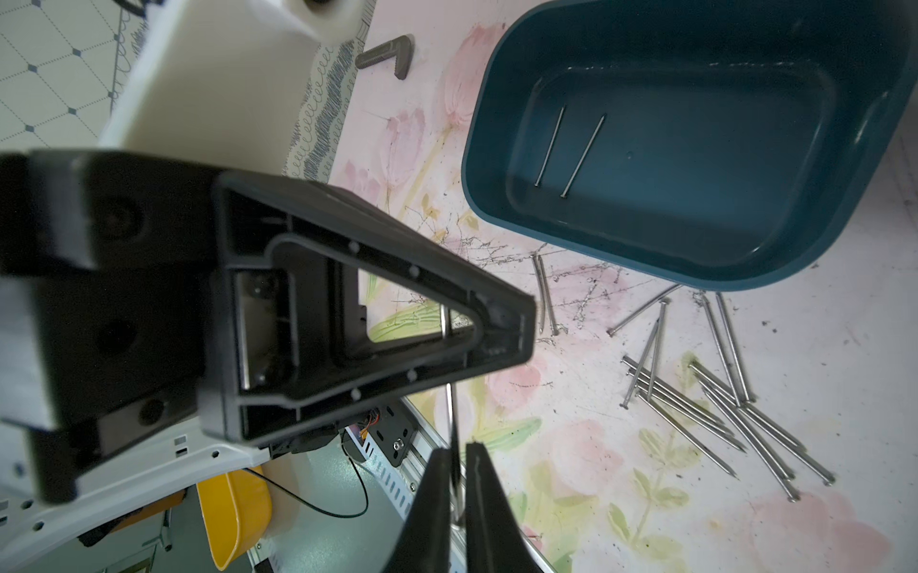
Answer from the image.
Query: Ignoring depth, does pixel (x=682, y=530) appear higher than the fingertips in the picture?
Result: No.
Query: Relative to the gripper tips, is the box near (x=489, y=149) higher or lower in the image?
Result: In the image, the box near (x=489, y=149) appears higher than the gripper tips.
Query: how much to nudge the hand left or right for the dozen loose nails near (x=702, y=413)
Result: Close to 18.2 centimetres right.
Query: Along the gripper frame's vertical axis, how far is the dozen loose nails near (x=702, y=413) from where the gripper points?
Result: It's 10.1 centimetres down.
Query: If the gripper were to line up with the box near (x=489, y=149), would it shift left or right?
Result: Confirmed: right.
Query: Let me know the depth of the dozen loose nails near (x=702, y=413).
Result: That's 23.8 centimetres.
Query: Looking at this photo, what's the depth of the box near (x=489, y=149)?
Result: It's roughly 31.0 centimetres from the lens.
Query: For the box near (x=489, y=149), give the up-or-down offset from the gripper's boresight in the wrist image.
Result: 5.5 centimetres up in the tool frame.
